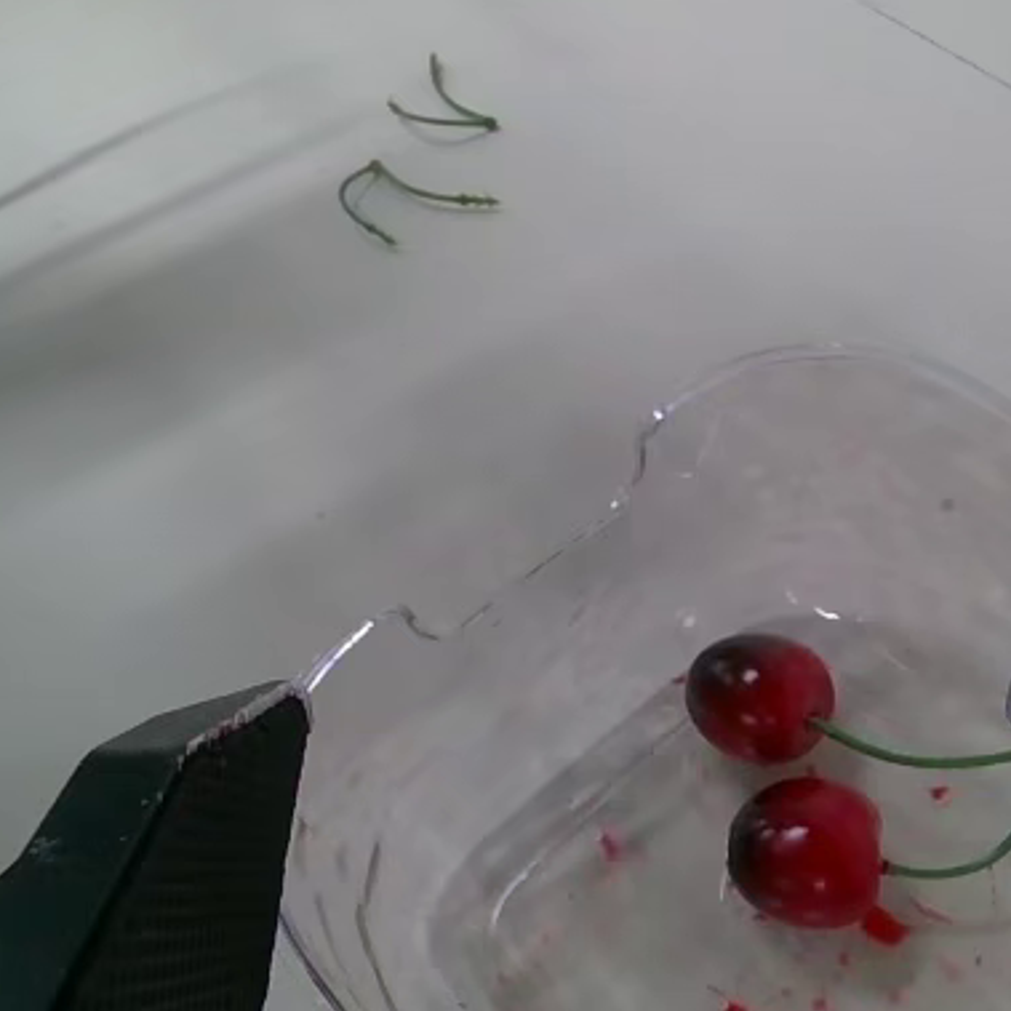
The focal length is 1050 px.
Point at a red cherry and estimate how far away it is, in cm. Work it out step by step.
Position in the image: (756, 686)
Edge pixels: (686, 698), (833, 698)
Size in pixels = 833 - 686 = 147 px
True size: about 3.0 cm
Depth = focal length * true size / size in pixels = 1050 * 3.0 / 147 = 21.4 cm
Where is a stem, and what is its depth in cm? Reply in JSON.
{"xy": [916, 873], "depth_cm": 20.4}
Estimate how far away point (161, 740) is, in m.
0.078
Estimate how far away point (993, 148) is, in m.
0.332
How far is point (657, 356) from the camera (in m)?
0.295
